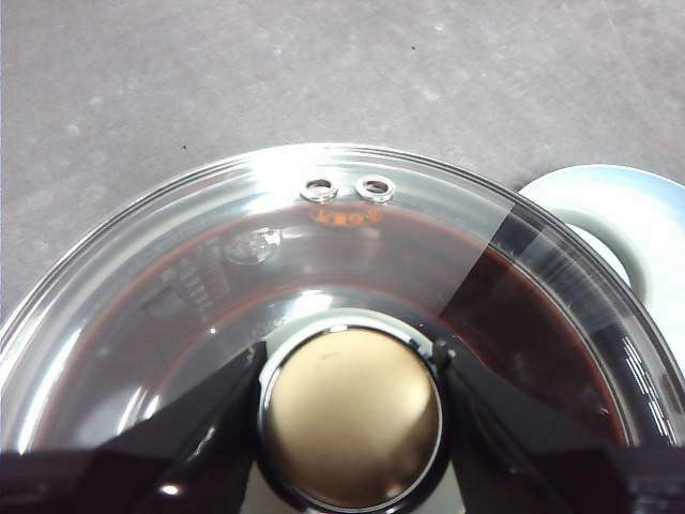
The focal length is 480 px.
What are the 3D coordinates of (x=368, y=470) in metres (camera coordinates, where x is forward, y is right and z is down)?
(0.099, 0.004, 0.043)

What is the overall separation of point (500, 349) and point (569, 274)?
4.1 centimetres

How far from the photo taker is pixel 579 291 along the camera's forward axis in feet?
0.630

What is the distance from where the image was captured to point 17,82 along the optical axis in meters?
0.407

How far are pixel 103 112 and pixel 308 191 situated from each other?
276 millimetres

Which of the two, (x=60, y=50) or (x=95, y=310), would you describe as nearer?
(x=95, y=310)

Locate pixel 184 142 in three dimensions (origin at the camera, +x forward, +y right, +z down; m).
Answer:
(0.385, -0.131, -0.091)

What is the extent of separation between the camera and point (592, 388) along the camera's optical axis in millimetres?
184

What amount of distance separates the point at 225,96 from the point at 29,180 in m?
0.161

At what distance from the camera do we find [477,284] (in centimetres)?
20.6

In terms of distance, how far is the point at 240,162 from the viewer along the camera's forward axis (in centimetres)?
21.0

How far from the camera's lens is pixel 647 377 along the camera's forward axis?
17.6 centimetres

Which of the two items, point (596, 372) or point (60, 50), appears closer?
point (596, 372)

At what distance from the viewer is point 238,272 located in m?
0.211

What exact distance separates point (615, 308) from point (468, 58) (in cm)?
33.3

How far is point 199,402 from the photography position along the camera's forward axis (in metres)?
0.096

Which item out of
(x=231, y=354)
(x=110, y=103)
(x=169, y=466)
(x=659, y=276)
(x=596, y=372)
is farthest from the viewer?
(x=110, y=103)

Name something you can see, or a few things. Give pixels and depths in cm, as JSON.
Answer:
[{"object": "lid", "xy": [322, 258], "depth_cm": 21.4}]
